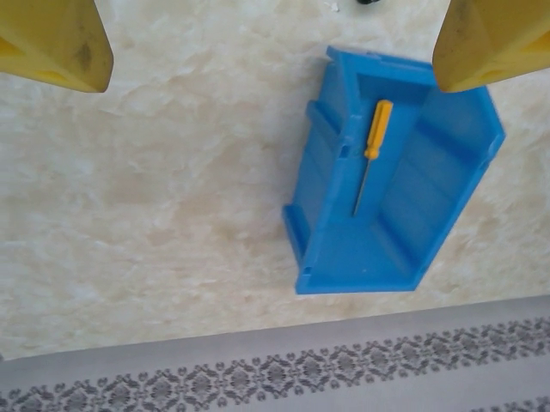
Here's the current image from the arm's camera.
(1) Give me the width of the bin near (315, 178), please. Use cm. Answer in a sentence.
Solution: Measured across, the bin near (315, 178) comes to 18 centimetres.
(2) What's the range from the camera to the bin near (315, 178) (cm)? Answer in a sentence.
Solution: The bin near (315, 178) sits 35 centimetres from the camera.
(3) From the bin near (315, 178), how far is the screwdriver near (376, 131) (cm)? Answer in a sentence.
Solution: Measured point to point, the bin near (315, 178) and the screwdriver near (376, 131) are 9 centimetres apart.
